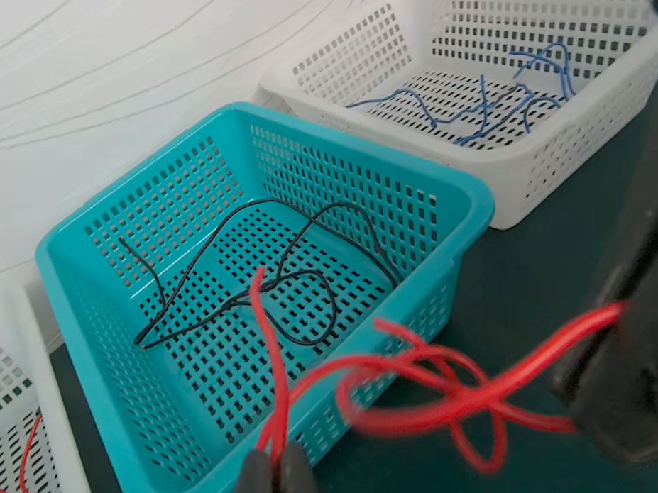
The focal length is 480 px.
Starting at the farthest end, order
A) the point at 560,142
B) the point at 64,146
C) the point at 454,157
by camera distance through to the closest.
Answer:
the point at 64,146 > the point at 560,142 > the point at 454,157

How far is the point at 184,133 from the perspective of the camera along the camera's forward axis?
506 mm

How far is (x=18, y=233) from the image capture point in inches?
17.59

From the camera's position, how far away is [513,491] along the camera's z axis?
0.291m

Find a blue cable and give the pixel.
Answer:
(483, 107)

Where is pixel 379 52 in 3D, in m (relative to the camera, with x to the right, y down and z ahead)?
(0.061, -0.232, 0.605)

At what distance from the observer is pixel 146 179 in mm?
486

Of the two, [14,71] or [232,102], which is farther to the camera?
[232,102]

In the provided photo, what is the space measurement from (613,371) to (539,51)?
0.517 meters

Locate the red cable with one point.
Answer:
[474,389]

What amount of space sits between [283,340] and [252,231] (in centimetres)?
15.6

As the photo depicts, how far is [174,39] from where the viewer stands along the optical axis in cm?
48.0

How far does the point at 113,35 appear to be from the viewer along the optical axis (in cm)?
43.9

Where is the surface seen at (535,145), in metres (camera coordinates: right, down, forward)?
(0.129, -0.062, 0.321)

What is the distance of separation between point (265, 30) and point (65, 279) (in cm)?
34.4

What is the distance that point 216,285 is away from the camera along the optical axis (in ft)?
1.575

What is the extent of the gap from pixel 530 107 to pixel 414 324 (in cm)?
30.9

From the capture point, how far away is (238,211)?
1.780ft

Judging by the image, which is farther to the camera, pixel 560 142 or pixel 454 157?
pixel 560 142
